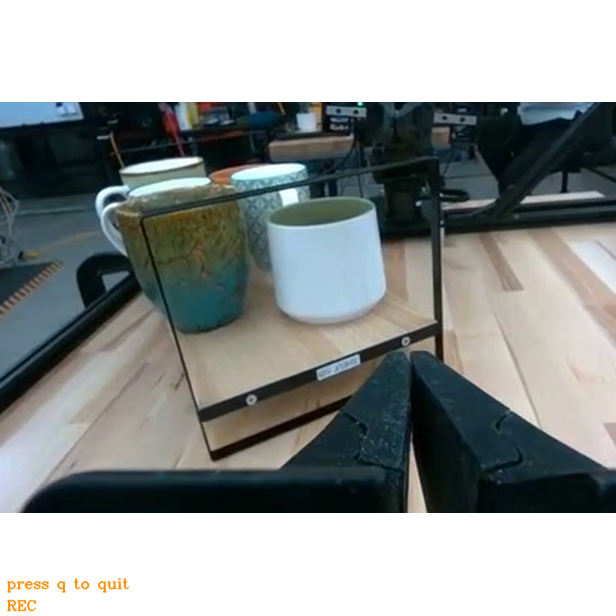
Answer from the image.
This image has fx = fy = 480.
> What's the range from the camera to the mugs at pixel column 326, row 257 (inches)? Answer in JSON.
{"estimate_in": 15.3}
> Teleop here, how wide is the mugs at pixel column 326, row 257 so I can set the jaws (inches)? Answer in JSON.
{"estimate_in": 3.8}
